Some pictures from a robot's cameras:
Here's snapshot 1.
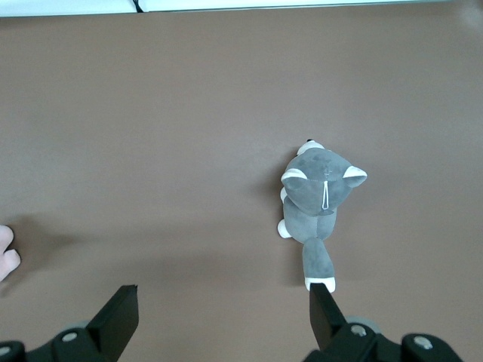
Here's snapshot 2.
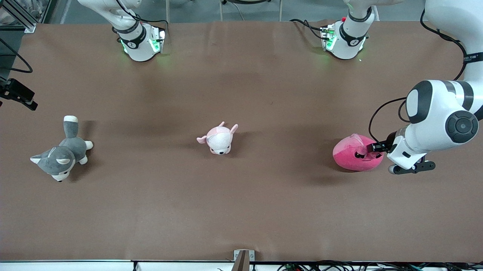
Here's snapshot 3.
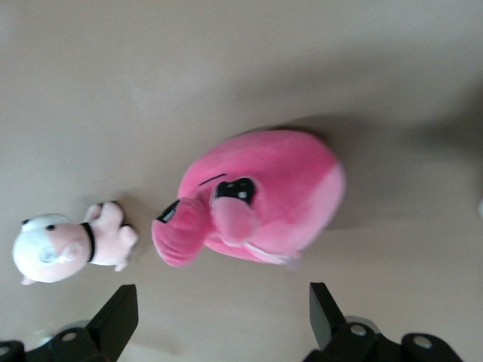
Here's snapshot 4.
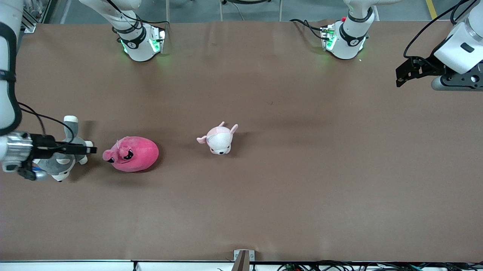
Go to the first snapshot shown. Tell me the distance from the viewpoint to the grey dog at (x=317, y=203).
It's 483 millimeters away.
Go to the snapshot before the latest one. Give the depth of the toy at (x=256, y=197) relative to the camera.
230 millimeters or so.
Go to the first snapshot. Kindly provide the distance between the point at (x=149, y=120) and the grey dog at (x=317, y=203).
Straight line: 383 millimeters.
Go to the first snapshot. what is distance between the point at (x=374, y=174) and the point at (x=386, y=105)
It's about 153 millimeters.
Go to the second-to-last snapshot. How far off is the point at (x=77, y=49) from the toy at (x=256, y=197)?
Around 411 millimeters.
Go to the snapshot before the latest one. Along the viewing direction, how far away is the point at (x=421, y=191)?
The depth is 329 millimeters.
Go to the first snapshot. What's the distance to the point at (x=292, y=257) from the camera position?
That's 622 millimeters.
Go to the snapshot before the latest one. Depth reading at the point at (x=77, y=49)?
451 millimeters, roughly.
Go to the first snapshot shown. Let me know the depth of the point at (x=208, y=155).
Roughly 617 millimeters.
